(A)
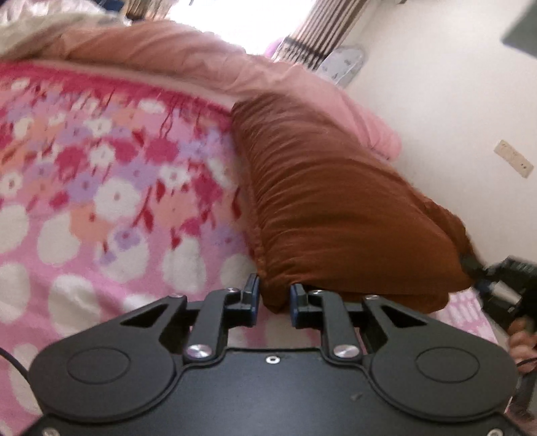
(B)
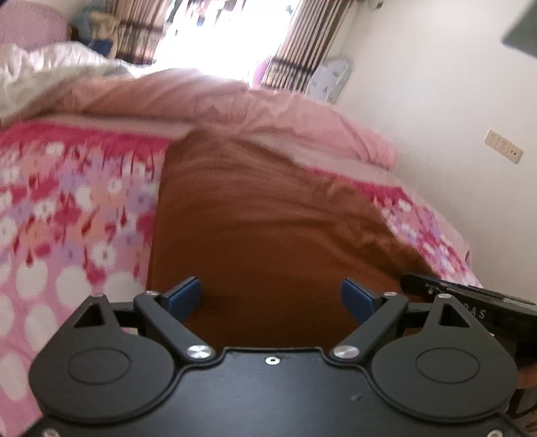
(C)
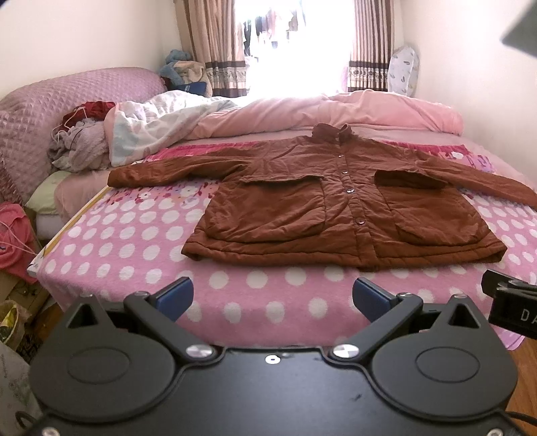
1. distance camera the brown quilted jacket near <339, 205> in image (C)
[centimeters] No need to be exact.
Around 45 cm
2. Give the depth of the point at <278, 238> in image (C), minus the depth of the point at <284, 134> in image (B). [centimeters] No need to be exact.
-44 cm
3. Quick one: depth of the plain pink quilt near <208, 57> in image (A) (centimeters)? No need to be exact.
Around 59 cm
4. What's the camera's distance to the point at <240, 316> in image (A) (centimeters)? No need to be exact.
Around 10 cm
